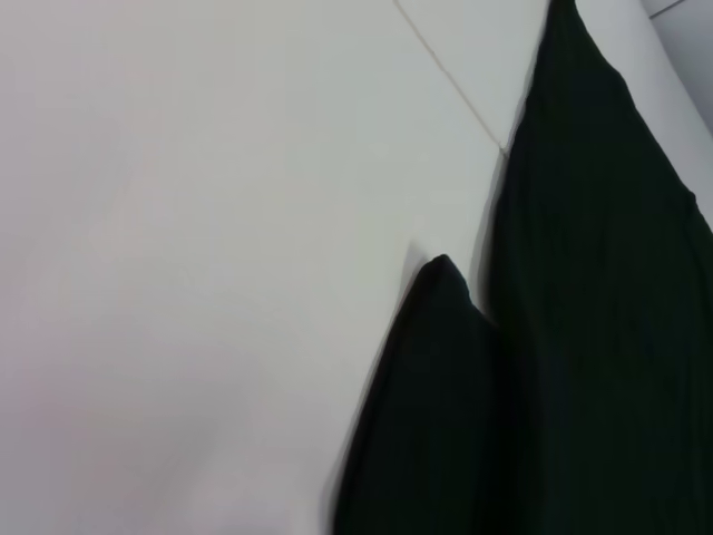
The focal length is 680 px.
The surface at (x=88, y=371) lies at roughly 0.166 metres from the camera.
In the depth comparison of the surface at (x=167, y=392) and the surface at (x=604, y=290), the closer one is the surface at (x=167, y=392).
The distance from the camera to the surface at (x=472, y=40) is 0.423 metres.
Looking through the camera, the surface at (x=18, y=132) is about 0.174 metres away.
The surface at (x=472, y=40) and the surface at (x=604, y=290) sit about 0.177 metres from each other.
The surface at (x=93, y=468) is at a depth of 0.159 metres.
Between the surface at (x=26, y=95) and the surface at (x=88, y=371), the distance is 0.075 metres.
